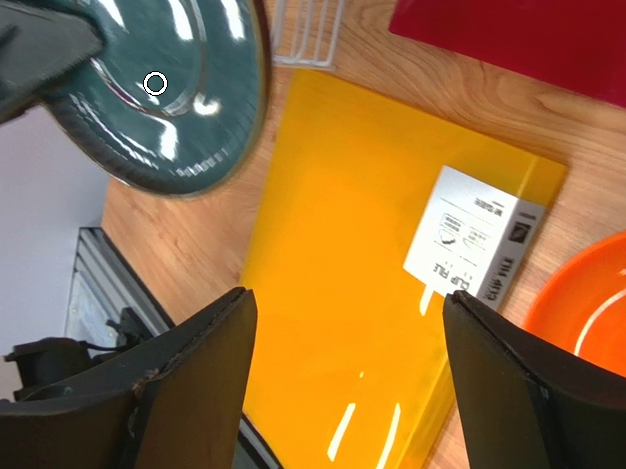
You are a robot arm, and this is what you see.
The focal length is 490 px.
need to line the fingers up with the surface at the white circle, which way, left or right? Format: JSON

{"answer": "left"}

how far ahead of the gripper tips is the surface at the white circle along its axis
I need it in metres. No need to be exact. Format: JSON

{"answer_m": 0.10}

